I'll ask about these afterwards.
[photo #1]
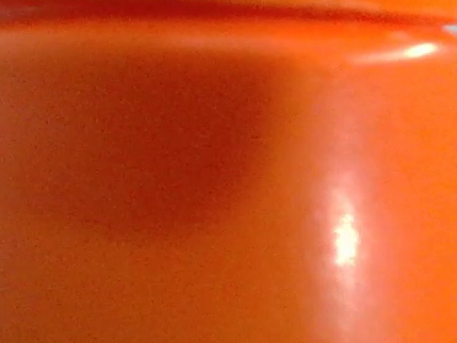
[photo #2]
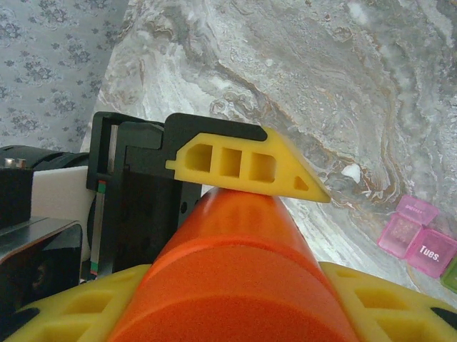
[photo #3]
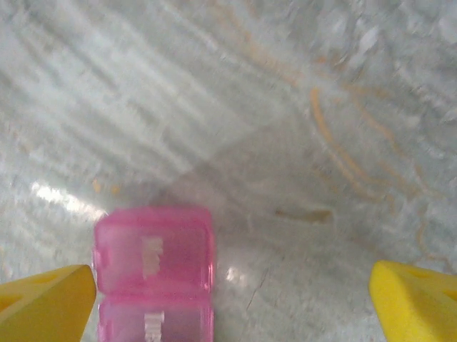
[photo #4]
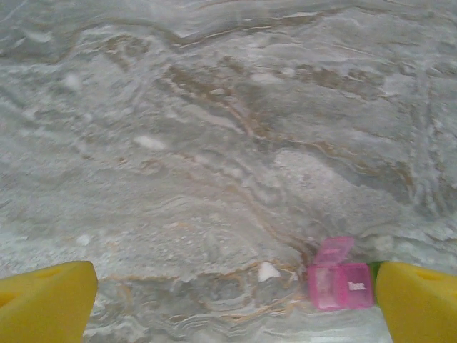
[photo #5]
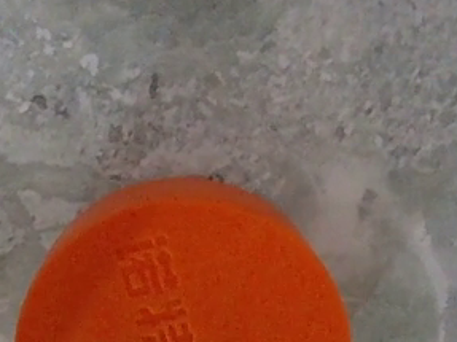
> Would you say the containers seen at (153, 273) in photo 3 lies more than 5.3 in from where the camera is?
no
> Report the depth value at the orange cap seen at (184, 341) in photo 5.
3 in
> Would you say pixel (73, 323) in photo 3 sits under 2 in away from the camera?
no
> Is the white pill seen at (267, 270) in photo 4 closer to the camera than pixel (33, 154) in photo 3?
no
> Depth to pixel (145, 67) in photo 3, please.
4 in
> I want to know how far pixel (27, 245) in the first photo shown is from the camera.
2 in
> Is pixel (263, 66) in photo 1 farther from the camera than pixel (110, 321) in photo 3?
no
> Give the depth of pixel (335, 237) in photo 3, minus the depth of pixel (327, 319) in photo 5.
1 in
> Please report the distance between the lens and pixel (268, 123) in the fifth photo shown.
4 in
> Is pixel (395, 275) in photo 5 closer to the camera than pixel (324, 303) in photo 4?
yes
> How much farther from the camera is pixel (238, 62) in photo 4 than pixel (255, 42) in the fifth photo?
9 in
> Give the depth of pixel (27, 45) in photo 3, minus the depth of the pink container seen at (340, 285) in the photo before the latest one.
-7 in
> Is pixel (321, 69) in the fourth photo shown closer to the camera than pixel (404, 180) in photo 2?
no
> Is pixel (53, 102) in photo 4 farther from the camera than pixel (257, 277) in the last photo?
yes
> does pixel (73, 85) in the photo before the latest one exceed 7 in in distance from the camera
yes
